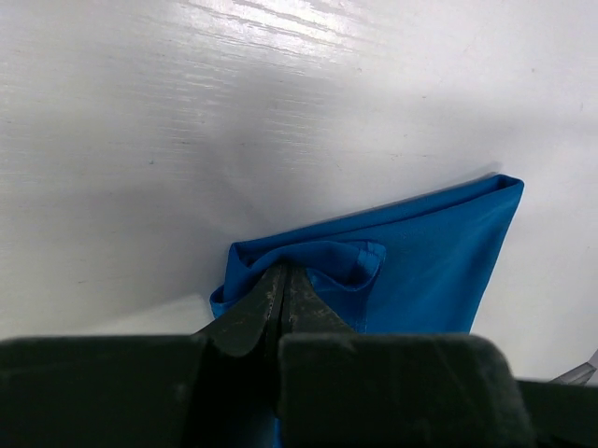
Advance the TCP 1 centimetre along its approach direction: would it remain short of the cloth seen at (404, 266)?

Yes.

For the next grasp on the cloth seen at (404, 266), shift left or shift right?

Right.

